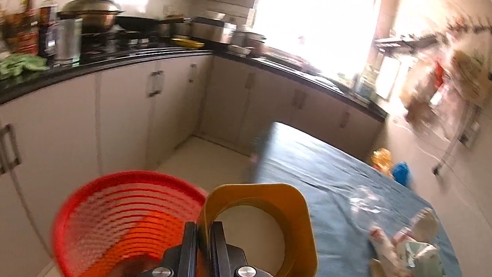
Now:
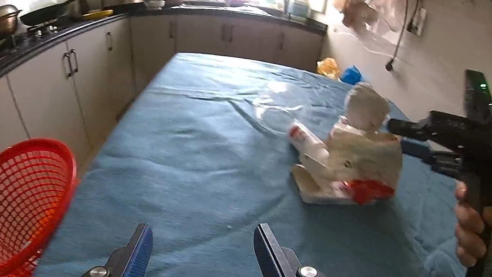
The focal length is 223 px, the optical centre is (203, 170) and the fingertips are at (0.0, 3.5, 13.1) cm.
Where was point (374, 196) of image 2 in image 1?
out of view
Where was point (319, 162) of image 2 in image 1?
[392, 262]
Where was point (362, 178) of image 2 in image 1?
[412, 276]
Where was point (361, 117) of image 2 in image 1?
[421, 234]
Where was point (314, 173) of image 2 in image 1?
[386, 269]
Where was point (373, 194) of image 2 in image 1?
out of view
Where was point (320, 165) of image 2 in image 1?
[392, 264]
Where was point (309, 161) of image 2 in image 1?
[385, 260]
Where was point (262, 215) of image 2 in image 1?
out of view
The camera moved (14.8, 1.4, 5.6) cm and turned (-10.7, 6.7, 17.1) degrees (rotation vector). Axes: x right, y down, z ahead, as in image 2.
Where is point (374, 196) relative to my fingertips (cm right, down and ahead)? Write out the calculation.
Same point in image 1: out of view, so can't triangulate
Estimated depth: about 19.1 cm
Right of the camera: about 18.7 cm
Down from the camera: about 2.8 cm
From the fingertips = (right, down, depth) - fingertips = (18.7, 2.8, 19.1) - (0.0, 3.5, 13.1) = (18.7, -0.7, 6.0) cm
Between the fingers? no
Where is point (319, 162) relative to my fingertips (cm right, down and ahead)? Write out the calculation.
Same point in image 1: (392, 262)
Lens distortion: too large to triangulate
Estimated depth: about 20.1 cm
Right of the camera: about 11.6 cm
Down from the camera: about -0.8 cm
From the fingertips = (right, down, depth) - fingertips = (11.6, -0.8, 20.1) - (0.0, 3.5, 13.1) = (11.6, -4.3, 7.0) cm
Between the fingers? no
